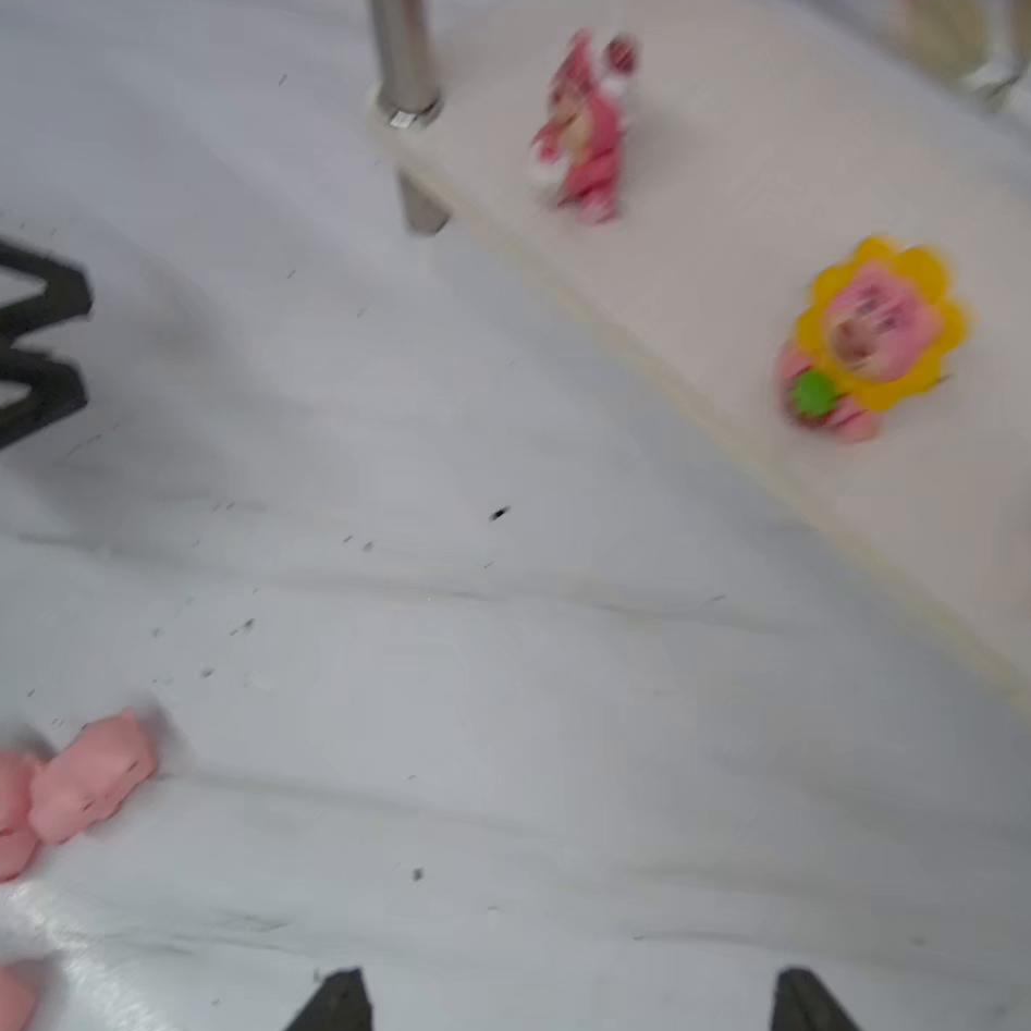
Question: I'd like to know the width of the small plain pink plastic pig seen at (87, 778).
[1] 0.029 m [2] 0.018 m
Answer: [1] 0.029 m

